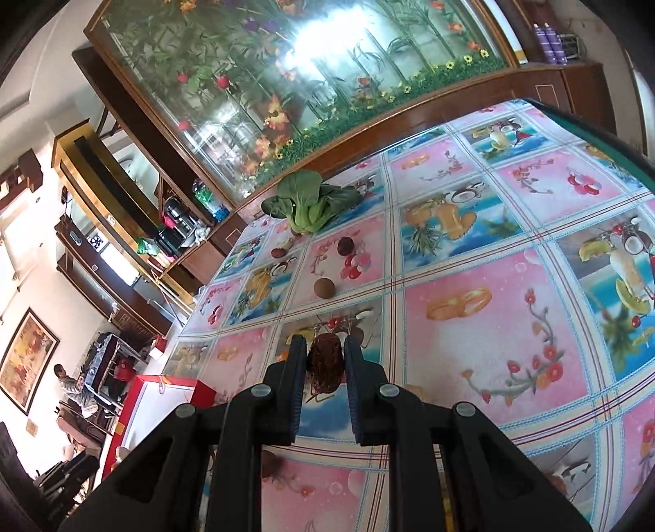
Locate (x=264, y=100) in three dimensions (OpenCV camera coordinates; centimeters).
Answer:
(-30.3, -88.7, 101.5)

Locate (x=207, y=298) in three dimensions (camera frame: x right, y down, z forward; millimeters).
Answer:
(-245, 46, 488)

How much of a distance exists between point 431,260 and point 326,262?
0.144 meters

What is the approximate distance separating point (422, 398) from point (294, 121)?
1293mm

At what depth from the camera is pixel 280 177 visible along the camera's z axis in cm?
121.4

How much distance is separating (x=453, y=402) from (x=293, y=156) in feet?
4.270

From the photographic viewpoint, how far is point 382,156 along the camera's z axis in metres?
0.438

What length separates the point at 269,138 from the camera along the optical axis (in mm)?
1145

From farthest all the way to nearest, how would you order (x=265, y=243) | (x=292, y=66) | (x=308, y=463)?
1. (x=292, y=66)
2. (x=265, y=243)
3. (x=308, y=463)

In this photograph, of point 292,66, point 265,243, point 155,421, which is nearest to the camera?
point 155,421

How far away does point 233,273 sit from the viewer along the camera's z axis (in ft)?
1.669

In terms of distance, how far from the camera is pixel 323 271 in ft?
1.015

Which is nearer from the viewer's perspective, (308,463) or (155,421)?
(308,463)

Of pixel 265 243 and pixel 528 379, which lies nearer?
pixel 528 379

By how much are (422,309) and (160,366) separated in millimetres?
3259

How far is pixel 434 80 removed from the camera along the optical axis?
0.812 meters

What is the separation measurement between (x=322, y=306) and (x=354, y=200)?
0.181 m

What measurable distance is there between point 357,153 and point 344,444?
1170 mm

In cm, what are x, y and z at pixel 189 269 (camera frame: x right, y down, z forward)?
(-96.4, -5.3, 162.5)

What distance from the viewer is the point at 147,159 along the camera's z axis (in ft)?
3.924

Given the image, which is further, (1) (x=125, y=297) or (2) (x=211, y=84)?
(1) (x=125, y=297)

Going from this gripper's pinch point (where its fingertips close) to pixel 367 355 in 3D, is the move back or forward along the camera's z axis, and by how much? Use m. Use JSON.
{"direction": "forward", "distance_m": 0.060}

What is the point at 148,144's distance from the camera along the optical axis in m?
1.164

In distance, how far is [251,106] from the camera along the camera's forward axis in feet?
3.416

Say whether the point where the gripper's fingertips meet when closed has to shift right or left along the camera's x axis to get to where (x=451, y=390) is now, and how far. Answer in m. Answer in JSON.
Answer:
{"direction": "right", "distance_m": 0.077}

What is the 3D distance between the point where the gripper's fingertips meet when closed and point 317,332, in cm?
11.3

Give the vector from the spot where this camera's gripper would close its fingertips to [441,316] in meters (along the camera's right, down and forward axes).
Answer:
(0.086, -0.007, 0.042)
